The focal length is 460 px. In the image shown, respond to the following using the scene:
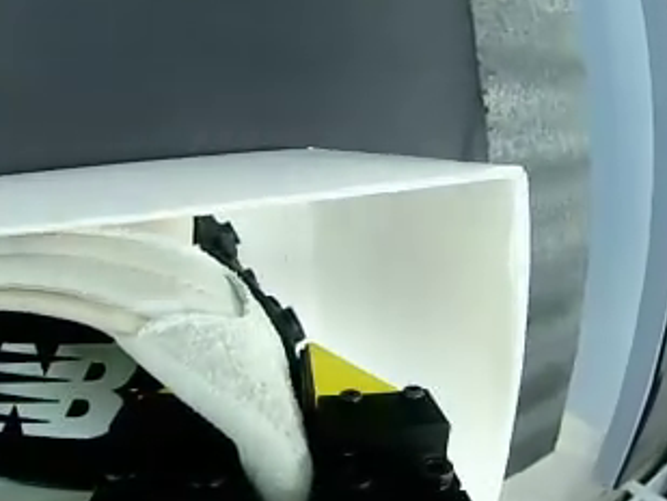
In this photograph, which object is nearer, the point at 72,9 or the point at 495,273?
the point at 495,273

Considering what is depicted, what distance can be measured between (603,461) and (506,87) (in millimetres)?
642

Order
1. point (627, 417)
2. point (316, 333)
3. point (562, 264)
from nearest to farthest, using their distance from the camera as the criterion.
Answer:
point (316, 333) → point (562, 264) → point (627, 417)

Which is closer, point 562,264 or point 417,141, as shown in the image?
point 417,141

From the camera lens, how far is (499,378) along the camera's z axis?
117 mm

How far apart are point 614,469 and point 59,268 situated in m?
0.787

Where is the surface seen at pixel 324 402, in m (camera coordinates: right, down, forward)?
(-0.001, 0.032, 0.093)

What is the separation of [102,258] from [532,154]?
28.4cm

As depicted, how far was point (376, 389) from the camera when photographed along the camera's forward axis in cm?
9.8

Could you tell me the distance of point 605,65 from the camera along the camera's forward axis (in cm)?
41.9

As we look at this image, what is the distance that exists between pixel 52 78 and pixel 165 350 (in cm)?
16.3

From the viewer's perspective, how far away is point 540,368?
34.9 centimetres

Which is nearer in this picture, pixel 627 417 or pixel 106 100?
pixel 106 100

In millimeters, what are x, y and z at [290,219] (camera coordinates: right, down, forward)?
(-21, -15, 226)

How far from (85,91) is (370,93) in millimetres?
144

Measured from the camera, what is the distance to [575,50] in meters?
0.293

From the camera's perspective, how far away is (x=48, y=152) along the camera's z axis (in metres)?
0.175

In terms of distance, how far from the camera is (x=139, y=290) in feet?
0.265

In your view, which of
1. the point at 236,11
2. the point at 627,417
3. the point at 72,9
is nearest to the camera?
the point at 72,9

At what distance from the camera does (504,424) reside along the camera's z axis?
11.7 cm

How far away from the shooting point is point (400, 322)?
0.164 metres

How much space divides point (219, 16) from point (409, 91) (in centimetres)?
11.1

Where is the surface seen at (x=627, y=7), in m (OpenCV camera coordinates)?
(0.378, -0.275, 0.421)
